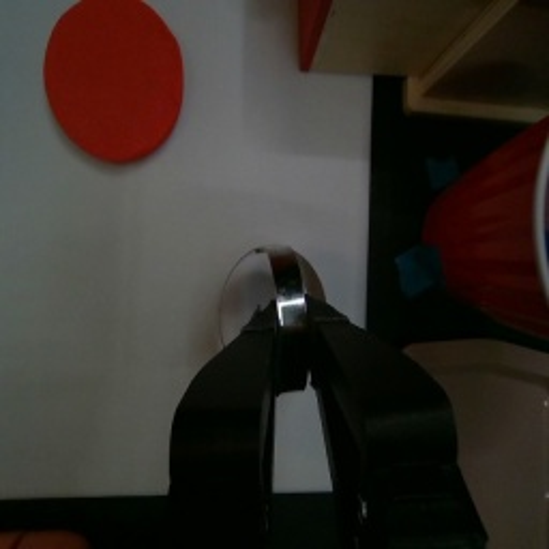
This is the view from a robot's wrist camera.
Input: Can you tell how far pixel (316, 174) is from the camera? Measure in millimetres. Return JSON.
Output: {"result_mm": 219}
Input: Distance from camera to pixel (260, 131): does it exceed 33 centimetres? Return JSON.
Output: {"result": false}
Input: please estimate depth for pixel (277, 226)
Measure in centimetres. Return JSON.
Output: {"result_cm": 21.6}
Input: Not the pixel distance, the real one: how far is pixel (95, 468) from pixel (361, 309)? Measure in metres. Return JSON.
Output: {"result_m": 0.183}
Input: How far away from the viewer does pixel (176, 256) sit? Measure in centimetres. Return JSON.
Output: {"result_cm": 20.9}
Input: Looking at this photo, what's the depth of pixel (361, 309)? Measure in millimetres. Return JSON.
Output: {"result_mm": 222}
